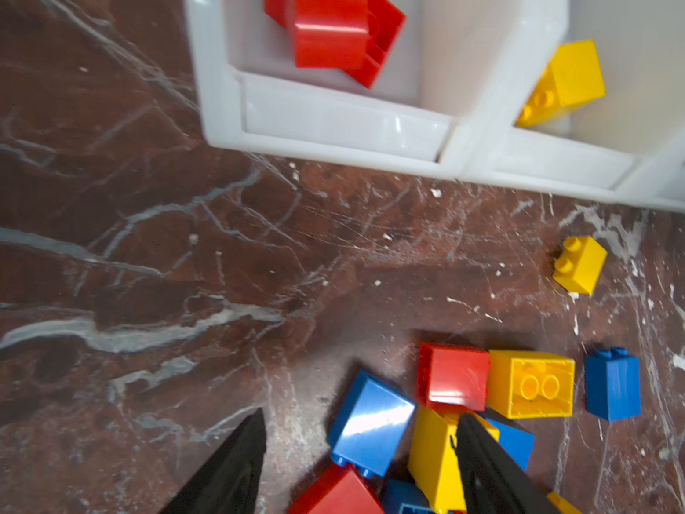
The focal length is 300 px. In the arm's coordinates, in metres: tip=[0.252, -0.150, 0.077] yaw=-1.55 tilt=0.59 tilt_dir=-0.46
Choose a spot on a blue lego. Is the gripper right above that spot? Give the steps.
Blue lego: pixel (374, 414)
Spot straight below the gripper: (318, 368)
Error right in the picture ≈ 0.028 m
Error up in the picture ≈ -0.021 m
Picture right, in the arm's axes = (cos(yaw), sin(yaw)) = (cos(-1.55), sin(-1.55)) = (0.021, -1.000)
Picture up, in the arm's axes = (-sin(yaw), cos(yaw)) = (1.000, 0.021)
Move = error right × picture right + error up × picture up = 0.028 × (0.021, -1.000) + (-0.021) × (1.000, 0.021) = (-0.020, -0.028) m
New position = tip + move = (0.252, -0.150) + (-0.020, -0.028) = (0.232, -0.178) m
Length of the move = √((-0.020)² + (-0.028)²) = 0.034 m
Lined up (within 0.02 m)? 0.034 ≥ 0.02, so no
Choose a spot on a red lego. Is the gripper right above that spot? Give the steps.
Red lego: pixel (339, 502)
Spot straight below the gripper: (318, 368)
Error right in the picture ≈ 0.009 m
Error up in the picture ≈ -0.060 m
Picture right, in the arm's axes = (cos(yaw), sin(yaw)) = (cos(-1.55), sin(-1.55)) = (0.021, -1.000)
Picture up, in the arm's axes = (-sin(yaw), cos(yaw)) = (1.000, 0.021)
Move = error right × picture right + error up × picture up = 0.009 × (0.021, -1.000) + (-0.060) × (1.000, 0.021) = (-0.060, -0.010) m
New position = tip + move = (0.252, -0.150) + (-0.060, -0.010) = (0.192, -0.160) m
Length of the move = √((-0.060)² + (-0.010)²) = 0.061 m
Lined up (within 0.02 m)? 0.061 ≥ 0.02, so no
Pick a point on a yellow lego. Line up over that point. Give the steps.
Yellow lego: pixel (570, 85)
Spot straight below the gripper: (318, 368)
Error right in the picture ≈ 0.140 m
Error up in the picture ≈ 0.150 m
Picture right, in the arm's axes = (cos(yaw), sin(yaw)) = (cos(-1.55), sin(-1.55)) = (0.021, -1.000)
Picture up, in the arm's axes = (-sin(yaw), cos(yaw)) = (1.000, 0.021)
Move = error right × picture right + error up × picture up = 0.140 × (0.021, -1.000) + 0.150 × (1.000, 0.021) = (0.153, -0.137) m
New position = tip + move = (0.252, -0.150) + (0.153, -0.137) = (0.405, -0.287) m
Length of the move = √(0.153² + (-0.137)²) = 0.205 m
Lined up before moving (within 0.02 m)? 0.205 ≥ 0.02, so no
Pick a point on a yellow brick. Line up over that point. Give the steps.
Yellow brick: pixel (533, 378)
Spot straight below the gripper: (318, 368)
Error right in the picture ≈ 0.127 m
Error up in the picture ≈ -0.011 m
Picture right, in the arm's axes = (cos(yaw), sin(yaw)) = (cos(-1.55), sin(-1.55)) = (0.021, -1.000)
Picture up, in the arm's axes = (-sin(yaw), cos(yaw)) = (1.000, 0.021)
Move = error right × picture right + error up × picture up = 0.127 × (0.021, -1.000) + (-0.011) × (1.000, 0.021) = (-0.008, -0.127) m
New position = tip + move = (0.252, -0.150) + (-0.008, -0.127) = (0.244, -0.277) m
Length of the move = √((-0.008)² + (-0.127)²) = 0.127 m
Lined up before moving (within 0.02 m)? 0.127 ≥ 0.02, so no
